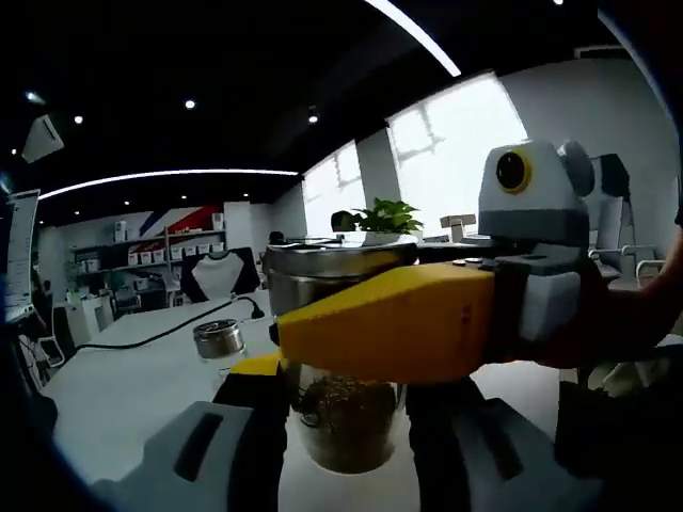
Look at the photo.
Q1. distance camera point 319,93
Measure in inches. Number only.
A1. 92.5

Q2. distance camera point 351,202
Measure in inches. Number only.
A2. 139.0

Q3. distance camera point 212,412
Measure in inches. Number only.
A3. 2.1

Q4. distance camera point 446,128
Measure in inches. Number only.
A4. 85.7

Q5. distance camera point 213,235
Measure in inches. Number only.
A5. 172.1

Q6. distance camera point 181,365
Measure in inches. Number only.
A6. 9.5

